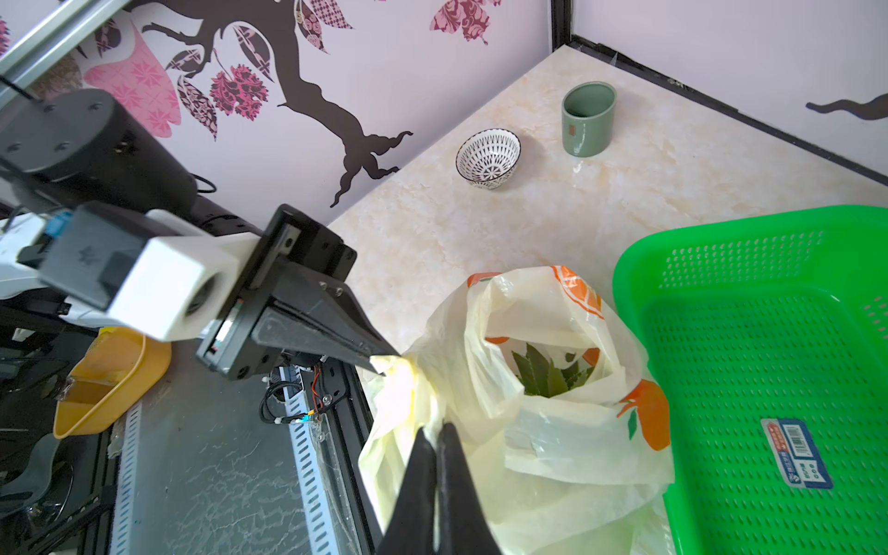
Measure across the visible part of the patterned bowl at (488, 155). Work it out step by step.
True size ≈ 10.3 cm
Edge pixels: (462, 144), (513, 168)
Size in pixels = √((513 − 462)² + (168 − 144)²) = 56 px
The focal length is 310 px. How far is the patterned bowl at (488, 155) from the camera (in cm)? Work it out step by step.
Depth = focal length × true size / size in pixels = 310 × 10.3 / 56 = 57.0 cm
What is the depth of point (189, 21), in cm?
44.9
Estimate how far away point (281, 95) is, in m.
0.56
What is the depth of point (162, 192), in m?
0.19
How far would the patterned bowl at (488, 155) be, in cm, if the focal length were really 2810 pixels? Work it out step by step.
Depth = focal length × true size / size in pixels = 2810 × 10.3 / 56 = 516.8 cm
